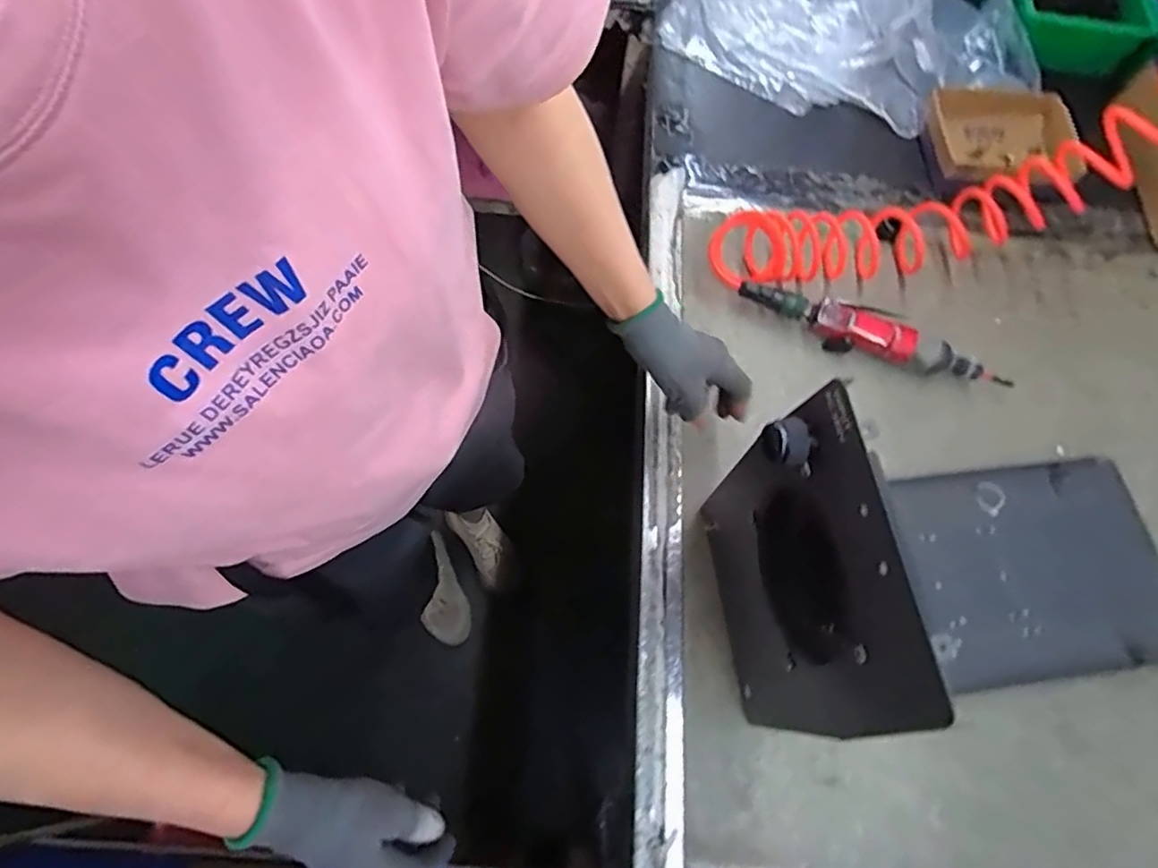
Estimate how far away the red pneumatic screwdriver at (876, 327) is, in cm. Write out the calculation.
Opposite edges: (739, 287), (1014, 385)
True size parallel to the image plane ≈ 32.0 cm
Apparent size = √((1014 - 739)² + (385 - 287)²) = 292 px
Focal length ≈ 610 px
Distance = focal length × true size / apparent size = 610 × 32.0 / 292 = 66.8 cm
